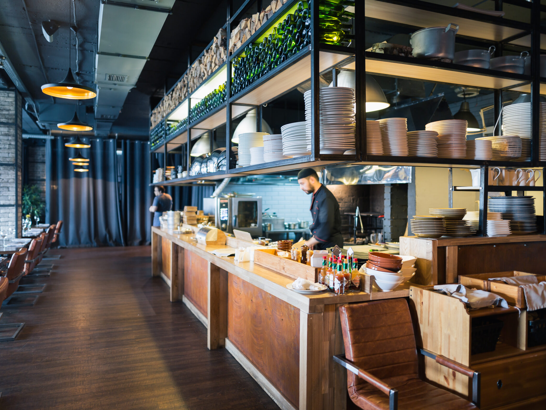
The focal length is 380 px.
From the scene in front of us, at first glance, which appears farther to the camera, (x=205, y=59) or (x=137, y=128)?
(x=137, y=128)

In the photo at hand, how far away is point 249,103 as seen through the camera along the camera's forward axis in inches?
149

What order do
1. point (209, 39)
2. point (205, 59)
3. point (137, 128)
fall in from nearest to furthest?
point (205, 59) → point (209, 39) → point (137, 128)

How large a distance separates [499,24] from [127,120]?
9.26 meters

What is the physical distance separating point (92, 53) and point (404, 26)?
4645 millimetres

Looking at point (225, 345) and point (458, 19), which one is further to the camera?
point (225, 345)

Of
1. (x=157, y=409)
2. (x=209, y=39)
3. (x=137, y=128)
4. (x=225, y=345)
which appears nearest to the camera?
(x=157, y=409)

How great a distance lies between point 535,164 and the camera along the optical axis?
9.89ft

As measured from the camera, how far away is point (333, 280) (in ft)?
7.56

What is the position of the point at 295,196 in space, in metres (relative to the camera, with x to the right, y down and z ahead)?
(0.60, -0.23, 10.32)

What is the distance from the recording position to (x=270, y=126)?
8081 mm

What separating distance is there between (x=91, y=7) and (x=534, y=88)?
4655mm

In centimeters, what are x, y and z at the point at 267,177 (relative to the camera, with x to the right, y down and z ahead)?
(-11, -57, 782)

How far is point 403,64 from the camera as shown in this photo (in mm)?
2588

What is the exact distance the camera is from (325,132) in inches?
92.2

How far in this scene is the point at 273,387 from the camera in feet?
9.10

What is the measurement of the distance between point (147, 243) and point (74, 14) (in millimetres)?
8332

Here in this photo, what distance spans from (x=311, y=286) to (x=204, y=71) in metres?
3.27

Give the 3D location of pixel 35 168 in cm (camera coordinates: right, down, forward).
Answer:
(-738, -114, 1153)

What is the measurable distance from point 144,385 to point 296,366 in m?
1.30

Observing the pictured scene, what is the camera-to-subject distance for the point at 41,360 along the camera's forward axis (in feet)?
11.1

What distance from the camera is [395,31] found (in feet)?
14.3

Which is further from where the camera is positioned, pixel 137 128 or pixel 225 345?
pixel 137 128
